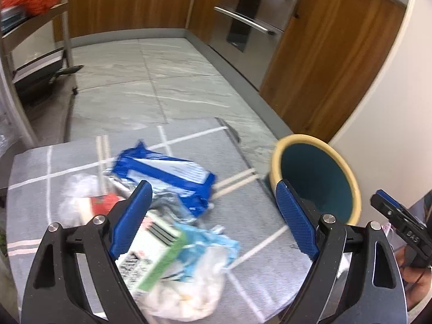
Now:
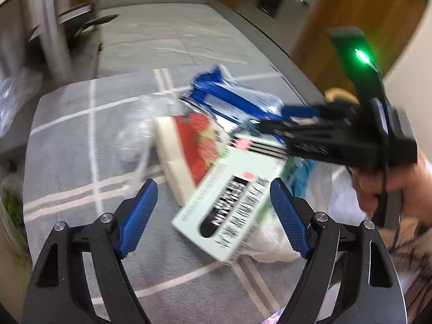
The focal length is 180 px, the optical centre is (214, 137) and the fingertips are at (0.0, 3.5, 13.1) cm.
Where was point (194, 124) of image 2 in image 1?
[106, 204]
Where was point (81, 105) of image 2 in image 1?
[41, 170]
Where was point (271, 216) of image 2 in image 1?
[160, 283]
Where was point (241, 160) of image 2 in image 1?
[139, 238]
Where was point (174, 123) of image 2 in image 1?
[90, 204]
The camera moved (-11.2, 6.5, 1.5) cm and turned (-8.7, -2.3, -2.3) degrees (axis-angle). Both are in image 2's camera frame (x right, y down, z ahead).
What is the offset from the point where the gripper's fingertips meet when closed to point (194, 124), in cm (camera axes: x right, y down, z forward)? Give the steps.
Same point in image 1: (106, 204)
Lens distortion: too large to triangulate
Depth ≈ 19.0 cm
Right of the camera = (x − centre x) × depth ÷ focal length = (194 − 214) × 19.0 ÷ 180 = -2.1 cm
Down from the camera = (y − centre y) × depth ÷ focal length = (124 − 137) × 19.0 ÷ 180 = -1.4 cm
From the fingertips = (right, down, depth) − fingertips = (-2.1, -1.4, 19.0) − (0.0, 3.5, 13.1) = (-2.1, -4.9, 5.9) cm
Between the fingers? no
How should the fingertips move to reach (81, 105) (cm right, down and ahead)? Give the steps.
Same point in image 1: (41, 170)
Lens distortion: too large to triangulate
Depth ≈ 21.5 cm
Right of the camera ≈ -20.1 cm
Down from the camera ≈ -4.8 cm
From the fingertips = (right, down, depth) − fingertips = (-20.1, -4.8, 21.5) − (0.0, 3.5, 13.1) = (-20.1, -8.3, 8.4) cm
Between the fingers? no
